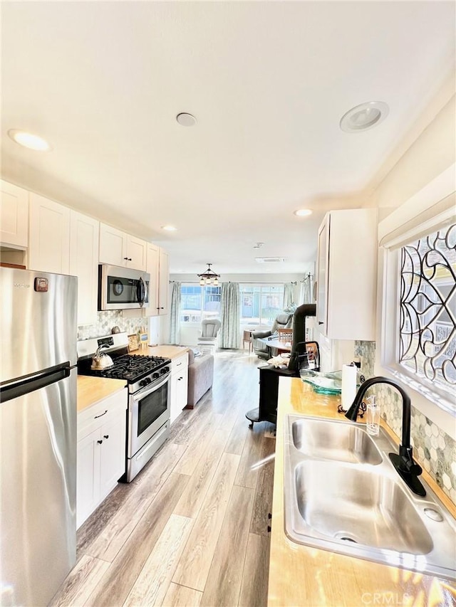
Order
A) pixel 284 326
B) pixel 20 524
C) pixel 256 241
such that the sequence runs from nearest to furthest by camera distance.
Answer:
pixel 20 524 → pixel 256 241 → pixel 284 326

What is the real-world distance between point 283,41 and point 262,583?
2.50 meters

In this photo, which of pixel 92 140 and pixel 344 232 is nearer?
pixel 92 140

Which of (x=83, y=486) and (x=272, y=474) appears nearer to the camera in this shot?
(x=83, y=486)

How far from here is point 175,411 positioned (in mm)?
3197

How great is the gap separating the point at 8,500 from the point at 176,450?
5.99 feet

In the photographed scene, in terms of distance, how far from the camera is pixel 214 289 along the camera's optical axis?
340 inches

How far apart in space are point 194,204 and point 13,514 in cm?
222

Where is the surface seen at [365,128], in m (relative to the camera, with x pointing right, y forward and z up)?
(0.66, 1.19, 0.85)

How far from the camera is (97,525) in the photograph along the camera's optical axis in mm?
1728

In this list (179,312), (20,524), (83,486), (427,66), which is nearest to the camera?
(427,66)

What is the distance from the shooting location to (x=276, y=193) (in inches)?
77.1

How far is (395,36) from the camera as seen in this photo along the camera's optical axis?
77 cm

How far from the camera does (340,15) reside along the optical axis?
2.32 ft

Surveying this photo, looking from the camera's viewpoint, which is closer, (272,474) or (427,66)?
(427,66)

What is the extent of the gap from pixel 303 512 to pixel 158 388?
1828 mm

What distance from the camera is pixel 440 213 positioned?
3.09 feet

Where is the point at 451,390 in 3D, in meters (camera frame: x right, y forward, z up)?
(0.87, 0.96, -0.34)

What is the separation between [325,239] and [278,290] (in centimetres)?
632

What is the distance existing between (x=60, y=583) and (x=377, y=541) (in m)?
1.63

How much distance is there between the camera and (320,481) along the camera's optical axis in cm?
112

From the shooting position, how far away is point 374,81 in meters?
0.93

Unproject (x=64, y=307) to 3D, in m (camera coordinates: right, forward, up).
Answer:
(-0.83, 1.25, -0.02)
